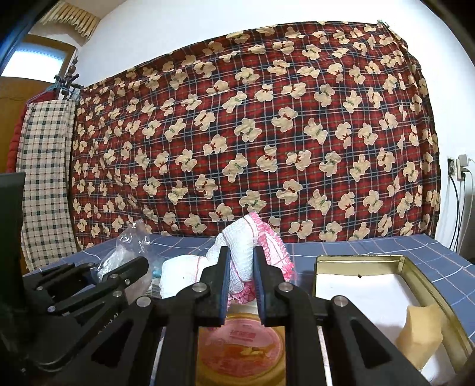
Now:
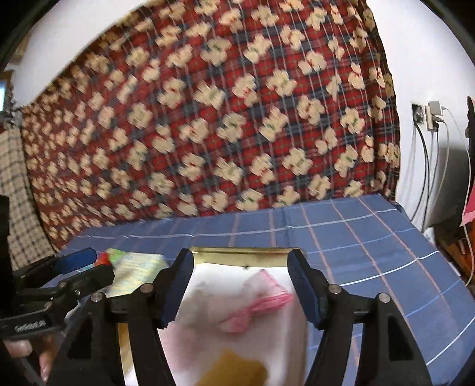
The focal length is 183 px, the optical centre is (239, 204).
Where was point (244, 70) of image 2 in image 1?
[343, 118]
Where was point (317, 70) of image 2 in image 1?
[391, 128]
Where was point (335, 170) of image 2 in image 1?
[396, 211]
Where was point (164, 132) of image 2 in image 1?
[271, 153]
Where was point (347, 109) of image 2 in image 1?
[408, 162]
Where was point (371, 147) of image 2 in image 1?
[420, 194]
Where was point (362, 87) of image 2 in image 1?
[417, 144]
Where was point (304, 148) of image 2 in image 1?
[378, 190]
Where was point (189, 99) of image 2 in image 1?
[300, 130]
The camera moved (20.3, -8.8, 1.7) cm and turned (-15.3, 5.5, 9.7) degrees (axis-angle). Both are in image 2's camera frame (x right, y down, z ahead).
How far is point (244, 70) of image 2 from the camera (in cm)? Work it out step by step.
Same point in image 1: (343, 118)
Lens distortion: too large to triangulate
Depth by eye ~ 35.4 cm
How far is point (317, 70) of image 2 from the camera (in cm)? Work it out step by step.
Same point in image 1: (391, 128)
Lens distortion: too large to triangulate
Depth by eye ~ 33.2 cm
